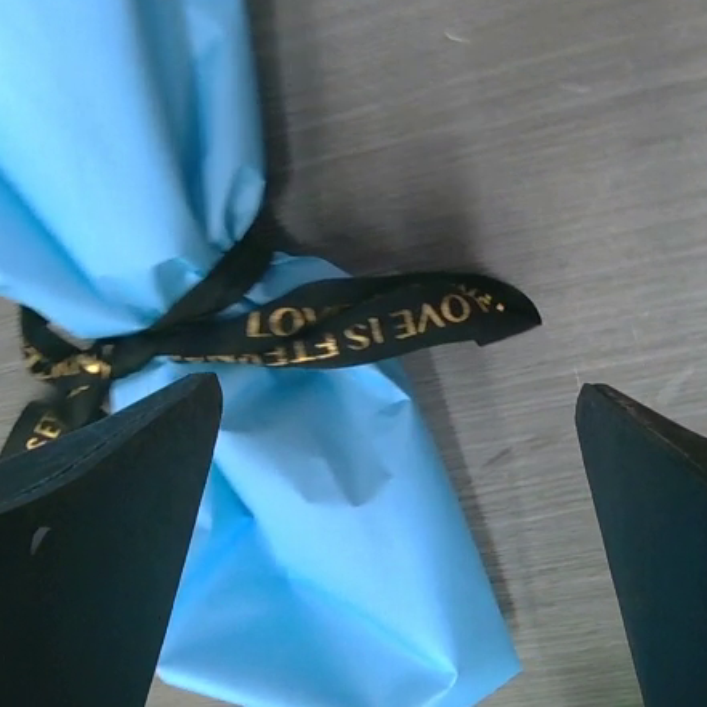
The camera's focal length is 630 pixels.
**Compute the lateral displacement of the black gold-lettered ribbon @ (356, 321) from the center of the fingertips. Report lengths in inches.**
0.5 in left

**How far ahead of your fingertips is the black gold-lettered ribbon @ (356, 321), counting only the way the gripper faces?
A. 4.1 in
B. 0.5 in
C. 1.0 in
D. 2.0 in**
D. 2.0 in

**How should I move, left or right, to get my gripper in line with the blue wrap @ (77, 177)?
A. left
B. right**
A. left

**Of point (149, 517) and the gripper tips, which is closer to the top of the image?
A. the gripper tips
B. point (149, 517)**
A. the gripper tips

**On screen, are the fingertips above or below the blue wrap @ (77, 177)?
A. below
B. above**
A. below

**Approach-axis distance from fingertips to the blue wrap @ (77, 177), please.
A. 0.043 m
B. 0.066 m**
B. 0.066 m

